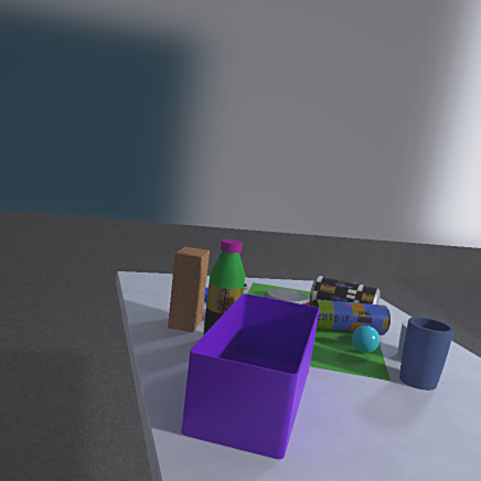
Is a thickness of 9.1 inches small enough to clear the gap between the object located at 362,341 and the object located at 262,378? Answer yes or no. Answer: No.
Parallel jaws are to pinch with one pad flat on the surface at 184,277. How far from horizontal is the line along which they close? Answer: 0 degrees.
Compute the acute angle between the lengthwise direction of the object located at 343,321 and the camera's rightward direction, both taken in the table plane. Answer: 7 degrees.
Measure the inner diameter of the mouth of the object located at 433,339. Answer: 2.0 inches.
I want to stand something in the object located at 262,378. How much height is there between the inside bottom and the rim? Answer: 3.5 inches.
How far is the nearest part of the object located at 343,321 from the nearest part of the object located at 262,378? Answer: 5.7 inches.
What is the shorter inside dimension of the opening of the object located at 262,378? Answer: 4.2 inches.
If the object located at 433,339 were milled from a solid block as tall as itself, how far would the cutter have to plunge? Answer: 3.2 inches.
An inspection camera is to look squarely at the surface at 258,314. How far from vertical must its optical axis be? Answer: 90 degrees.
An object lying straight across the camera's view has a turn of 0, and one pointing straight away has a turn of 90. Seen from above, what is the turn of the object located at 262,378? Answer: 76 degrees.
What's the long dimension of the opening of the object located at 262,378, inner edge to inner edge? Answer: 9.2 inches.
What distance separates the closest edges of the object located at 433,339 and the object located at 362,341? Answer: 2.3 inches.
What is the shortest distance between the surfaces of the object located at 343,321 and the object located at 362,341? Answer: 1.6 inches.
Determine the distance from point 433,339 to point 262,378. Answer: 12.0 inches.
